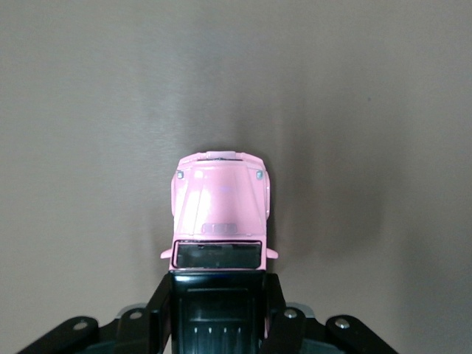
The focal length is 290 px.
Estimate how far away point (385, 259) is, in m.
0.18
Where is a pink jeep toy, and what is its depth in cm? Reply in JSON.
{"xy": [220, 187], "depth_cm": 13.6}
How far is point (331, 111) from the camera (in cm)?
16.6
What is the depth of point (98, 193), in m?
0.17
